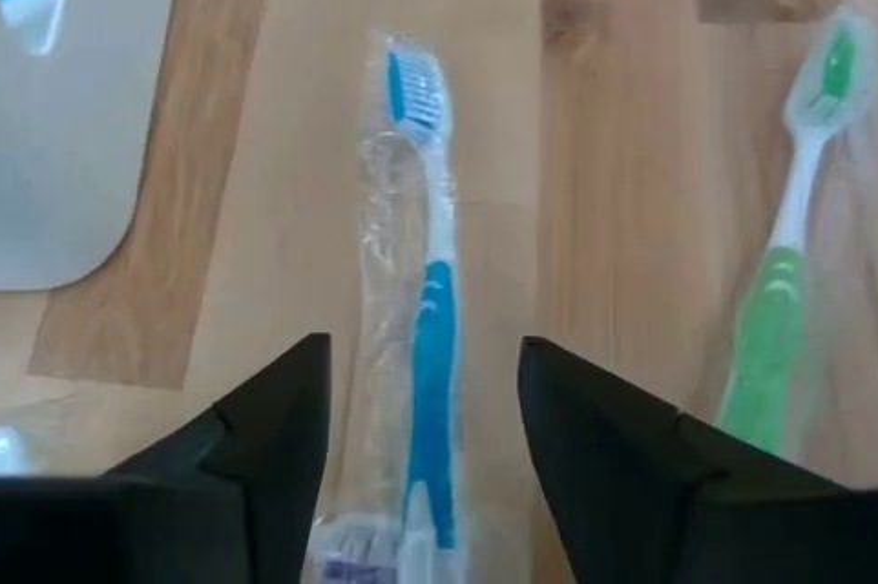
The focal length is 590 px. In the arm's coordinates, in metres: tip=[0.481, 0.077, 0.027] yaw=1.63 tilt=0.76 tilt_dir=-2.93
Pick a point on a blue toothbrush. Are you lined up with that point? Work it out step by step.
Blue toothbrush: pixel (422, 338)
Spot straight below the gripper: (437, 391)
Offset right in the picture ≈ -0.003 m
Offset up in the picture ≈ 0.012 m
Picture right, in the arm's axes = (cos(yaw), sin(yaw)) = (cos(1.63), sin(1.63)) = (-0.059, 0.998)
Picture up, in the arm's axes = (-sin(yaw), cos(yaw)) = (-0.998, -0.059)
Move = offset right × picture right + offset up × picture up = -0.003 × (-0.059, 0.998) + 0.012 × (-0.998, -0.059) = (-0.012, -0.004) m
Target = tip + move = (0.481, 0.077) + (-0.012, -0.004) = (0.469, 0.073) m
Length of the move = √((-0.012)² + (-0.004)²) = 0.013 m
Lined up (within 0.02 m)? 0.013 < 0.02, so yes
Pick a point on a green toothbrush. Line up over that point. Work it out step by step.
Green toothbrush: pixel (789, 274)
Spot straight below the gripper: (437, 391)
Offset right in the picture ≈ 0.084 m
Offset up in the picture ≈ 0.024 m
Picture right, in the arm's axes = (cos(yaw), sin(yaw)) = (cos(1.63), sin(1.63)) = (-0.059, 0.998)
Picture up, in the arm's axes = (-sin(yaw), cos(yaw)) = (-0.998, -0.059)
Move = offset right × picture right + offset up × picture up = 0.084 × (-0.059, 0.998) + 0.024 × (-0.998, -0.059) = (-0.029, 0.082) m
Target = tip + move = (0.481, 0.077) + (-0.029, 0.082) = (0.452, 0.159) m
Length of the move = √((-0.029)² + 0.082²) = 0.087 m
Lined up before the move (within 0.02 m)? 0.087 ≥ 0.02, so no
